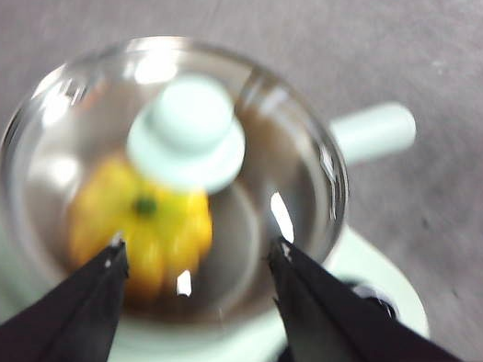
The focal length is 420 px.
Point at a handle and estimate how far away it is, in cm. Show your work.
Location: (370, 133)
Endpoints: (367, 109), (382, 155)
Apparent size = √((382 − 367)² + (155 − 109)²) = 48 px
Actual size ≈ 3.1 cm
Depth = focal length × actual size ÷ apparent size = 420 × 3.1 ÷ 48 = 27.1 cm
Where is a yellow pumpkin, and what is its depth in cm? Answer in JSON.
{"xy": [163, 224], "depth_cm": 21.6}
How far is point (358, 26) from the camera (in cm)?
50.5
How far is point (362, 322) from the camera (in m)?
0.076
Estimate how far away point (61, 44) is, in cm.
41.7
